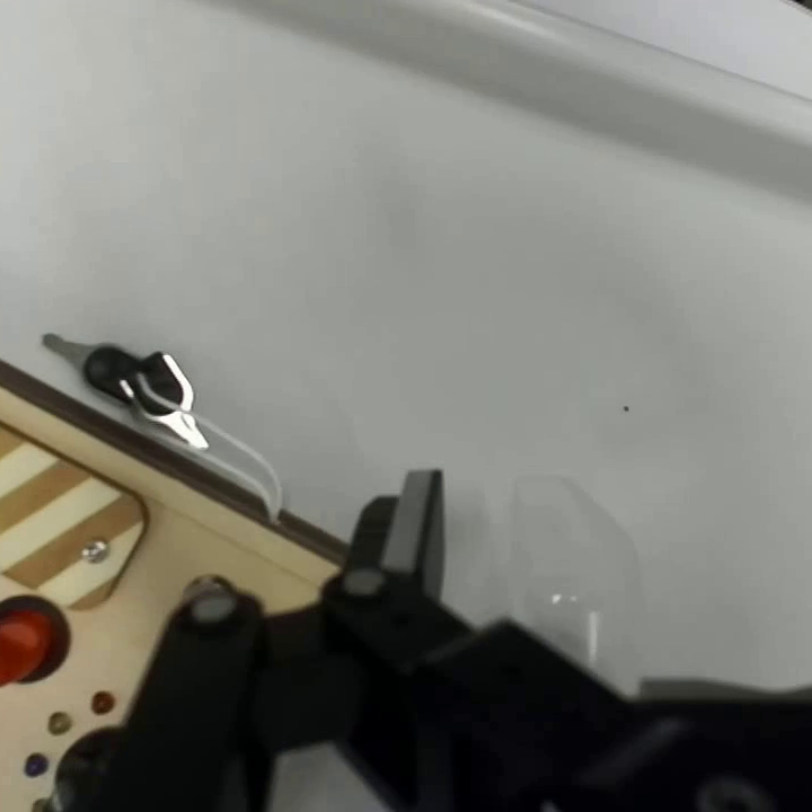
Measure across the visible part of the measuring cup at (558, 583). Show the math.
Real span ≈ 4.1 cm
Edge pixels: (506, 583), (640, 583)
Span in pixels = 640 - 506 = 134 px
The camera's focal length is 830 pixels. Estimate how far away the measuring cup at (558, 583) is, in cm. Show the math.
Depth = focal length × real span / span in pixels = 830 × 4.1 / 134 = 25.4 cm
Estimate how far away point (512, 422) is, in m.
0.253
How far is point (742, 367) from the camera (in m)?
0.258
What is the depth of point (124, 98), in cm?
24.6
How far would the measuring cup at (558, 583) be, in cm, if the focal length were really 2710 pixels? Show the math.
Depth = focal length × real span / span in pixels = 2710 × 4.1 / 134 = 82.9 cm
